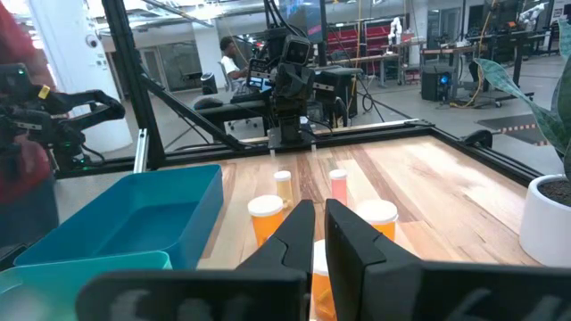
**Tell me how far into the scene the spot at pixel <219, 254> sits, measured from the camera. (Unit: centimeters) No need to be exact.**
37 cm.

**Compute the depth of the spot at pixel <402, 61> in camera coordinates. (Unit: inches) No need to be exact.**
145 in.

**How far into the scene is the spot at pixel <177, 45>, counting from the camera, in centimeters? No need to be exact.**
328 cm.

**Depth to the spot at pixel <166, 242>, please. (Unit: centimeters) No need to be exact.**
44 cm.

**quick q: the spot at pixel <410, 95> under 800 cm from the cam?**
Yes.

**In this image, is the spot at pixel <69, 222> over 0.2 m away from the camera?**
Yes.

